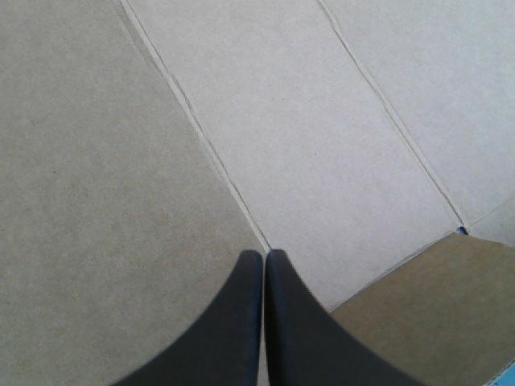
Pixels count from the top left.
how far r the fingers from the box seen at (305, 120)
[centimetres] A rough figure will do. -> 13
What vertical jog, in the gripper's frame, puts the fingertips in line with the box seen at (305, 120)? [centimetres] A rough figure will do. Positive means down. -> -2
